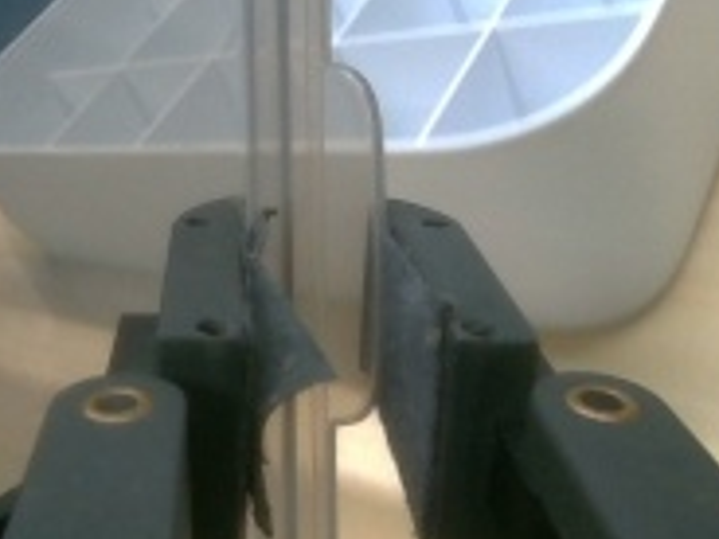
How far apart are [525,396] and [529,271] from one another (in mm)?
157

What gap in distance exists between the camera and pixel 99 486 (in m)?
0.059

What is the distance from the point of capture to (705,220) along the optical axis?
259 mm

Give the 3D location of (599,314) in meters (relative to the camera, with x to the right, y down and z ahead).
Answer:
(0.063, 0.012, 0.243)

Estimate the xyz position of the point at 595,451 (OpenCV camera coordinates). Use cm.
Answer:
(1.7, 1.4, 6.9)

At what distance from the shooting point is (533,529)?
0.074 meters

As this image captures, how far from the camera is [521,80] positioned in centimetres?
27.3

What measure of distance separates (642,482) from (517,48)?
8.61 inches

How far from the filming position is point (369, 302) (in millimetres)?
98

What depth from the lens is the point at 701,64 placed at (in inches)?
9.17

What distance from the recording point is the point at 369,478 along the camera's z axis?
243 mm

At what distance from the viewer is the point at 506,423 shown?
78mm

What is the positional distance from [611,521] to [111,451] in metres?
0.035

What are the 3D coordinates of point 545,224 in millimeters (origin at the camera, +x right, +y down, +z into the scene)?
(44, -11, 217)

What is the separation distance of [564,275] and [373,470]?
0.075m

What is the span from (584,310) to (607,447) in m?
0.178

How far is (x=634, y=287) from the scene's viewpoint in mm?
237
